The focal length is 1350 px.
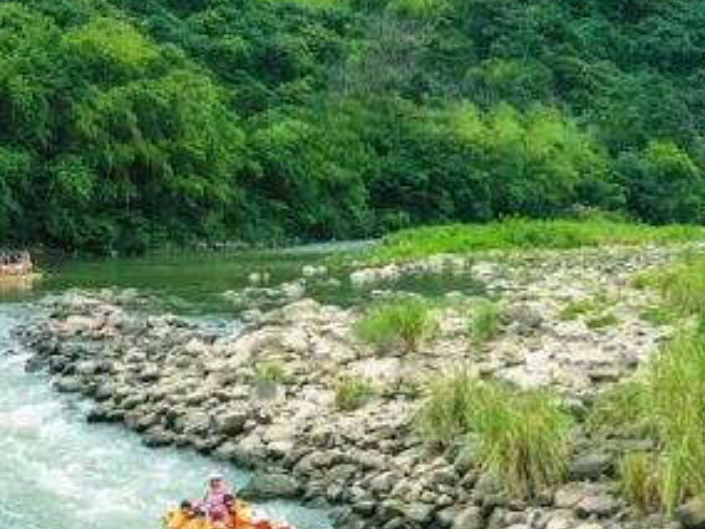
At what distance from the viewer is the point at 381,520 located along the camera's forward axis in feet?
48.6

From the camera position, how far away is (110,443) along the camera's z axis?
18498 mm

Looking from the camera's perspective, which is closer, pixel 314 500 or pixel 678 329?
pixel 314 500

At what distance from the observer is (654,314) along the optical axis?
71.4 feet

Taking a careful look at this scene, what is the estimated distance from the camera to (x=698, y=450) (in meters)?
13.2

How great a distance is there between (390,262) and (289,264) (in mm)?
4001

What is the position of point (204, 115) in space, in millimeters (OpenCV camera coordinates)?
(-6861, -6920, 62830)

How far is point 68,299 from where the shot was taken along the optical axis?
3063cm

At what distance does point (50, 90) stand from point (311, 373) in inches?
1514

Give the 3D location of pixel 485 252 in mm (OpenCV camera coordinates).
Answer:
(4786, -431, 50018)

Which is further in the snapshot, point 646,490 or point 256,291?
point 256,291

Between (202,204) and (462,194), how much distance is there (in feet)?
67.2

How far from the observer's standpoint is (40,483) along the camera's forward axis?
16.5m

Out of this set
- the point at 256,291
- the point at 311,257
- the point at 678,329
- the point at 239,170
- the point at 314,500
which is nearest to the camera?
the point at 314,500

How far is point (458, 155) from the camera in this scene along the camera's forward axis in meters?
79.2

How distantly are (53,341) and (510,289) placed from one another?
11426 mm

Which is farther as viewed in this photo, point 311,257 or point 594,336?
point 311,257

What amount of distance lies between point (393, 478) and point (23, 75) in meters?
42.6

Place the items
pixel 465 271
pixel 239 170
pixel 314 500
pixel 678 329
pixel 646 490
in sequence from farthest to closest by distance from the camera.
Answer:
pixel 239 170 > pixel 465 271 > pixel 678 329 > pixel 314 500 > pixel 646 490

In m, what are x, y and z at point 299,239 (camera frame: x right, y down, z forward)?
(-2.73, -1.26, 69.03)

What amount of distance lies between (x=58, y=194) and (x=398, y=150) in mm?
29721

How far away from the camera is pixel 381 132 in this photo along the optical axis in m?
79.9

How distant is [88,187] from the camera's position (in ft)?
175
